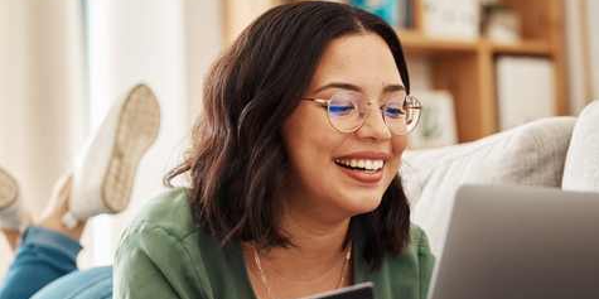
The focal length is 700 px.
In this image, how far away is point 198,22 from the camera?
8.04 ft

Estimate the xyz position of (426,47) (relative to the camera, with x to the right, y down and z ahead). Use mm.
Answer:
(449, -361, 2532)

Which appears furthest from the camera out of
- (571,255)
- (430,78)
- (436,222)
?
(430,78)

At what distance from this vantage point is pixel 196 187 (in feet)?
3.42

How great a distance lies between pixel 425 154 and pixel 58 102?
62.7 inches

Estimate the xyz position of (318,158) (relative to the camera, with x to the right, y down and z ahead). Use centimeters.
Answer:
(3, 1, 96)

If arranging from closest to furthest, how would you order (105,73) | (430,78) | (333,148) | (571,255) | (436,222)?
(571,255), (333,148), (436,222), (105,73), (430,78)

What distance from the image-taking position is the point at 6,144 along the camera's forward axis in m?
2.45

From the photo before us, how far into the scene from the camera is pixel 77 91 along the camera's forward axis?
2576 millimetres

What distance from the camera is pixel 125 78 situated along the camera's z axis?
2366 millimetres

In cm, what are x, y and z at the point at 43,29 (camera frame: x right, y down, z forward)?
(-94, -44, 256)

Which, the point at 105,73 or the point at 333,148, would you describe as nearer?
the point at 333,148

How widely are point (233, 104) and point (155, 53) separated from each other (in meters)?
1.45

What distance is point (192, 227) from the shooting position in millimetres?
965

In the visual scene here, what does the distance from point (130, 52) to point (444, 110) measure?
1.13 m

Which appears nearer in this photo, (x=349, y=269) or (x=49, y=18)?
(x=349, y=269)

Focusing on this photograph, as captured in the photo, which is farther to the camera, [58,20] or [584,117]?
[58,20]

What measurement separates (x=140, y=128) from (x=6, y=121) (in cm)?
108

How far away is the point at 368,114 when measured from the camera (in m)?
0.96

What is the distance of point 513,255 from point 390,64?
0.49 meters

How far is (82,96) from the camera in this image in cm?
259

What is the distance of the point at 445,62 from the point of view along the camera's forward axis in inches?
109

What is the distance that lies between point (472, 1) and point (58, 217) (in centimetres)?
171
